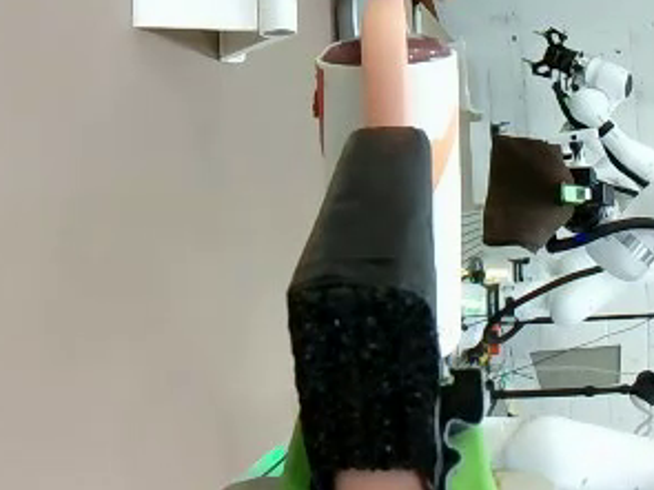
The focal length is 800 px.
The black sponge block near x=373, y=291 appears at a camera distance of 9.2 cm.
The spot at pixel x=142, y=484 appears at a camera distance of 49.6 cm.
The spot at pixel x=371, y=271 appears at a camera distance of 9.6 cm.
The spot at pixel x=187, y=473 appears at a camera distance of 55.1 cm.
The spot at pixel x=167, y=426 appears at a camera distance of 52.7 cm.
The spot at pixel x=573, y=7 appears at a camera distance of 390.5 cm.
